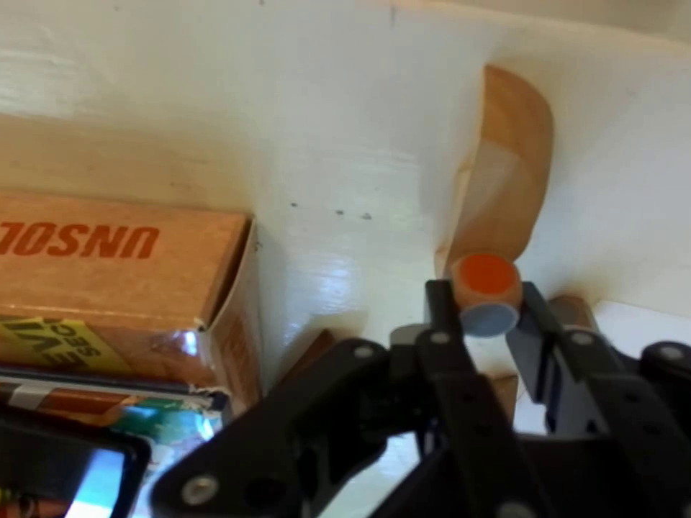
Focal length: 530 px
Input: Is the surface at column 652, row 420 or is the curved wooden block at column 512, row 165 the farther one from the camera?
Output: The curved wooden block at column 512, row 165.
Input: Distance of the small wooden die at column 488, row 274 from camera < 10 inches? True or false?
Output: True.
Input: What is the distance between the curved wooden block at column 512, row 165 and the small wooden die at column 488, row 274, measured point to point, in inches?
Output: 1.2 inches.
Input: Tell me the distance between the camera and the surface at column 338, row 315. In inches, please.
Output: 8.6 inches.
Input: Compared with the surface at column 354, row 163, is the surface at column 411, row 370 closer to the camera? True or false?
Output: True.
Input: Give me the depth of the surface at column 621, row 183. In inches, please.
Output: 6.4 inches.
Input: Camera distance of the surface at column 177, row 318, in inches?
Output: 5.8 inches.
Input: 3 inches: is the surface at column 214, row 124 farther than that from the camera? True or false?
Output: True.
